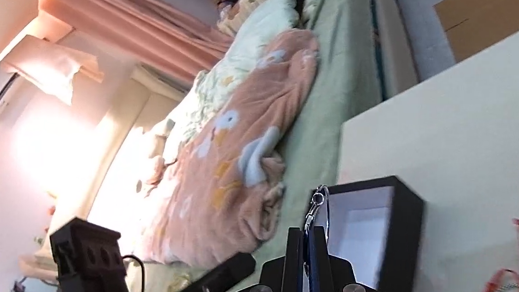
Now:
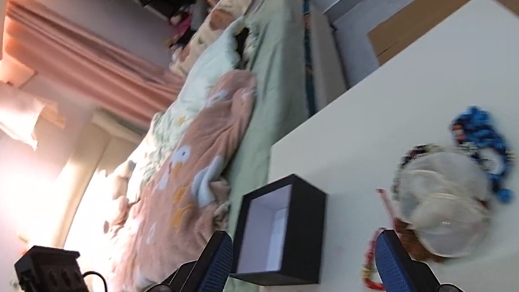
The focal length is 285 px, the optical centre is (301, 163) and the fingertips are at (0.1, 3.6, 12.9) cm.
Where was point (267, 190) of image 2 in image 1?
[354, 188]
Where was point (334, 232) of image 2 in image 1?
[430, 253]
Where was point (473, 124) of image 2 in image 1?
out of view
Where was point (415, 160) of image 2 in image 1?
out of view
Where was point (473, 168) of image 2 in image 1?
out of view
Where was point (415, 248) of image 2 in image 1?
out of view
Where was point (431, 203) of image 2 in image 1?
out of view
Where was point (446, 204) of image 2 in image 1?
out of view
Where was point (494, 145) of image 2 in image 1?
out of view
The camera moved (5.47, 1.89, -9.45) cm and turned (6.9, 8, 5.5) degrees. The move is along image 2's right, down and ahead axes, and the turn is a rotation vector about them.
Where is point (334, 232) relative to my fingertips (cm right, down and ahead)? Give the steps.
Match in image 1: (430, 253)
Lens distortion: too large to triangulate
Estimated depth ~ 31.4 cm
Right of the camera ~ 3.7 cm
Down from the camera ~ 7.8 cm
Offset = (right, down, depth) - fingertips = (3.7, 7.8, 31.4) - (0.1, 3.6, 12.9) = (3.6, 4.2, 18.5) cm
Between the fingers? no
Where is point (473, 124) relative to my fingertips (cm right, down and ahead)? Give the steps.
Match in image 1: out of view, so can't triangulate
Estimated depth ~ 21.8 cm
Right of the camera ~ 15.2 cm
Down from the camera ~ -3.5 cm
Offset = (right, down, depth) - fingertips = (15.2, -3.5, 21.8) - (0.1, 3.6, 12.9) = (15.1, -7.1, 8.9) cm
Between the fingers? no
